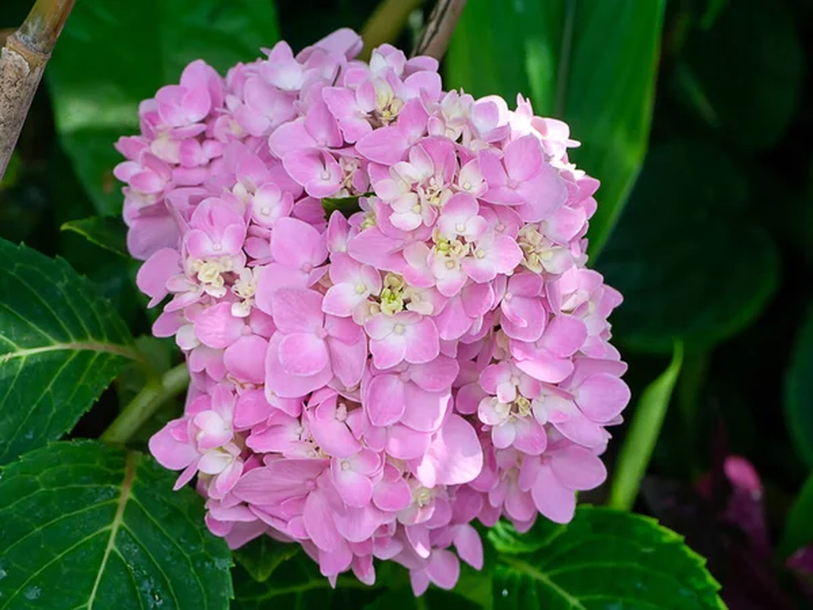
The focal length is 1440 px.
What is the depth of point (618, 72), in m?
0.51
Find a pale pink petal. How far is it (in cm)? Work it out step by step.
Location: (553, 498)
Edge pixels: (539, 469), (568, 522)
Size in pixels = sqrt((568 - 539)^2 + (522 - 469)^2) = 60 px
Actual size: about 1.7 cm
Depth = focal length * actual size / size in pixels = 1440 * 1.7 / 60 = 40.8 cm
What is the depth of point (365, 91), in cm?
37.0
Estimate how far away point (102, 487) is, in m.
0.40
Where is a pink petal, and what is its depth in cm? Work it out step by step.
Location: (451, 456)
Edge pixels: (430, 485), (470, 424)
Size in pixels = sqrt((470 - 430)^2 + (485 - 424)^2) = 73 px
Actual size: about 1.9 cm
Depth = focal length * actual size / size in pixels = 1440 * 1.9 / 73 = 37.5 cm
